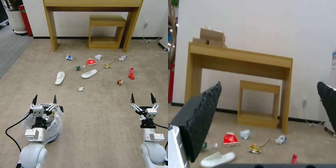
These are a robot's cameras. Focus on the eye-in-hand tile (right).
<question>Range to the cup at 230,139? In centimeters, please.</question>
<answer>Approximately 111.9 centimeters.</answer>
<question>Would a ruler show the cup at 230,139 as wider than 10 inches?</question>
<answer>No</answer>
